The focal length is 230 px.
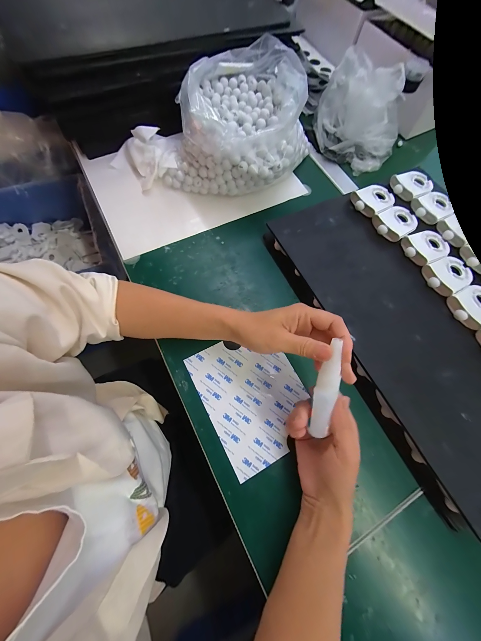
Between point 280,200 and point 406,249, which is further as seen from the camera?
point 280,200

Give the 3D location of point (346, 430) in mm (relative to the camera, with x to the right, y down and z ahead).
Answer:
(106, 110, 230)

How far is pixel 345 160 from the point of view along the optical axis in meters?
0.512

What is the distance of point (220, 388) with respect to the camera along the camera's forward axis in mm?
323

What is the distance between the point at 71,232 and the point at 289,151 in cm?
81.8

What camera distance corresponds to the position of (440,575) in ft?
0.899

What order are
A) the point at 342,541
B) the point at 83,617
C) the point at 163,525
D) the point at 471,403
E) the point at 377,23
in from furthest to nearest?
the point at 377,23 → the point at 471,403 → the point at 163,525 → the point at 342,541 → the point at 83,617

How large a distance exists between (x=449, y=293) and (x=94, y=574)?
1.739 feet

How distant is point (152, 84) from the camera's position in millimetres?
406

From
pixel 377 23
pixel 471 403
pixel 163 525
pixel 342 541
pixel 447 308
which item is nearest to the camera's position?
pixel 342 541

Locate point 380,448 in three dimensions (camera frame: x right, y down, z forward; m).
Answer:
(0.193, 0.176, 0.315)

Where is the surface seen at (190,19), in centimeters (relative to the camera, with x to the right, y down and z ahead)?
(-10.5, -64.0, 48.7)

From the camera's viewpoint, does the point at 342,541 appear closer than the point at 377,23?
Yes

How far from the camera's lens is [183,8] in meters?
0.482

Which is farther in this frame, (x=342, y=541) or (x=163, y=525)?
(x=163, y=525)

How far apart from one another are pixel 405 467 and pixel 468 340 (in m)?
0.207

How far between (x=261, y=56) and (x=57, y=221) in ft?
2.853

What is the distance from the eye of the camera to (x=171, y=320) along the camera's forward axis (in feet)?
0.984

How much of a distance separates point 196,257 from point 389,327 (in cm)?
32.4

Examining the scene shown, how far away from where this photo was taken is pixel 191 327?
300mm

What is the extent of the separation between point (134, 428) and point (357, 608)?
368 mm

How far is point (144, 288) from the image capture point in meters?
0.309

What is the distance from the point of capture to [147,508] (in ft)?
0.813
